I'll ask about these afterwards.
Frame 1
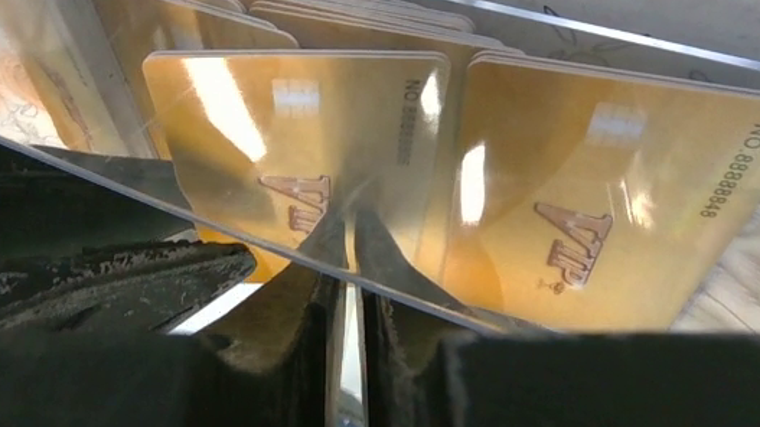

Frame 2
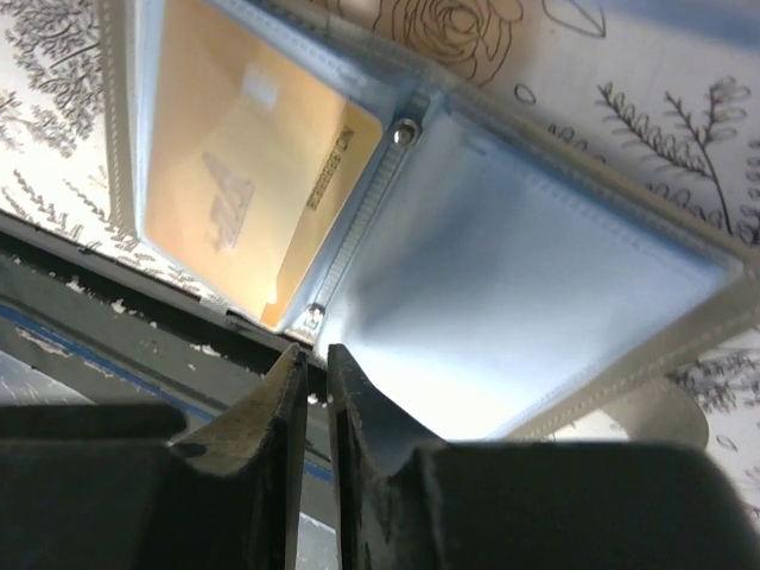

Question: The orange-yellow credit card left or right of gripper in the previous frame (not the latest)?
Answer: Right

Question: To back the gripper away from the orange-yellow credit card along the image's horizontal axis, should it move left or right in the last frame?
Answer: Right

